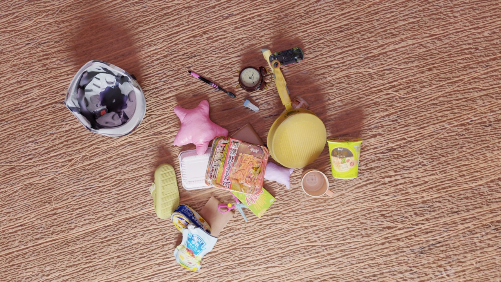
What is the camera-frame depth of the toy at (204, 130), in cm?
120.5
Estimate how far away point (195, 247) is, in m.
1.170
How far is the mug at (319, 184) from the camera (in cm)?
116.1
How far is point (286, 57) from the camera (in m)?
1.171
